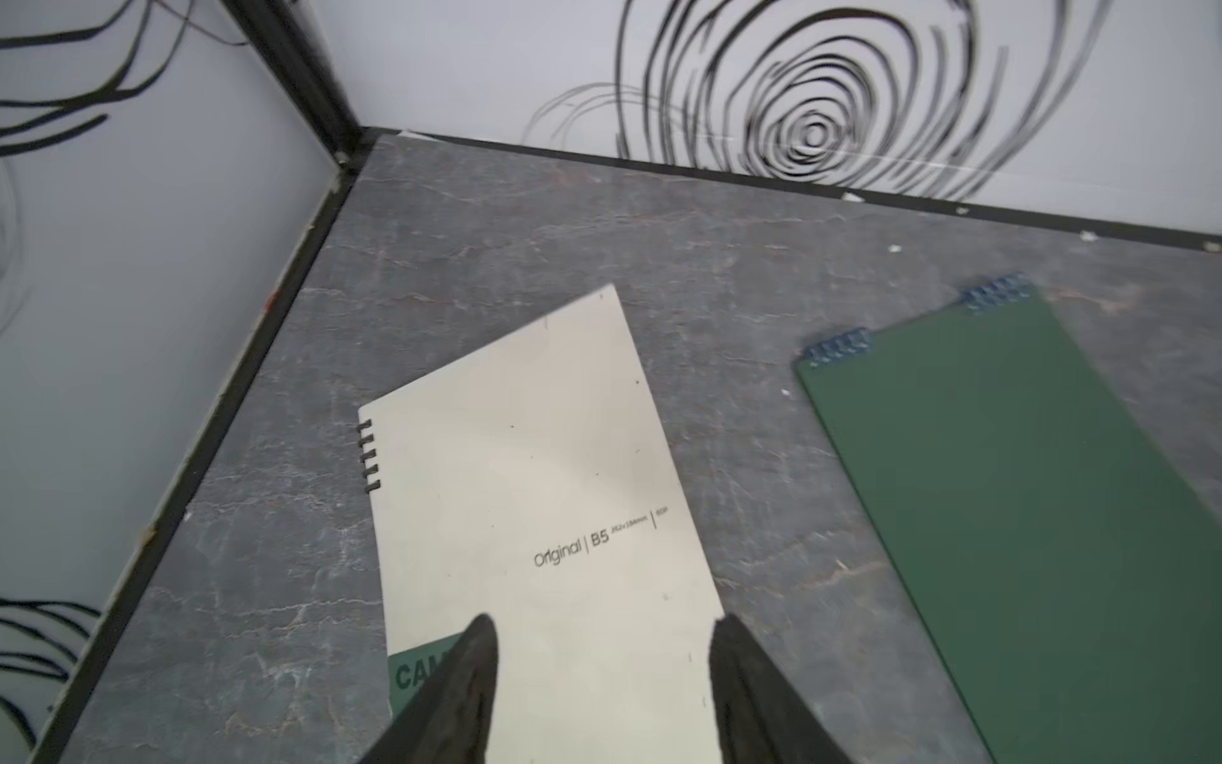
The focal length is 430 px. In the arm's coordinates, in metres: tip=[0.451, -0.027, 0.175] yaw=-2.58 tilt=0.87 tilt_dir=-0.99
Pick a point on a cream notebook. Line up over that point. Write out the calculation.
Cream notebook: pixel (532, 518)
Spot straight below the gripper: (613, 598)
Error right in the image ≈ -0.049 m
Error up in the image ≈ 0.042 m
Image right, in the arm's axes = (cos(yaw), sin(yaw)) = (cos(-2.58), sin(-2.58)) = (-0.846, -0.533)
Image up, in the arm's axes = (-sin(yaw), cos(yaw)) = (0.533, -0.846)
Move = error right × image right + error up × image up = -0.049 × (-0.846, -0.533) + 0.042 × (0.533, -0.846) = (0.064, -0.009) m
Target = tip + move = (0.451, -0.027) + (0.064, -0.009) = (0.515, -0.036) m
Distance to move = √(0.064² + (-0.009)²) = 0.065 m
Lined up before the move (within 0.02 m)? 0.065 ≥ 0.02, so no
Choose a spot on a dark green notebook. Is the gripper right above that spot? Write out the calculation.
Dark green notebook: pixel (1054, 542)
Spot straight below the gripper: (613, 598)
Error right in the image ≈ 0.260 m
Error up in the image ≈ 0.028 m
Image right, in the arm's axes = (cos(yaw), sin(yaw)) = (cos(-2.58), sin(-2.58)) = (-0.846, -0.533)
Image up, in the arm's axes = (-sin(yaw), cos(yaw)) = (0.533, -0.846)
Move = error right × image right + error up × image up = 0.260 × (-0.846, -0.533) + 0.028 × (0.533, -0.846) = (-0.205, -0.162) m
Target = tip + move = (0.451, -0.027) + (-0.205, -0.162) = (0.246, -0.189) m
Distance to move = √((-0.205)² + (-0.162)²) = 0.261 m
Lined up (within 0.02 m)? 0.261 ≥ 0.02, so no
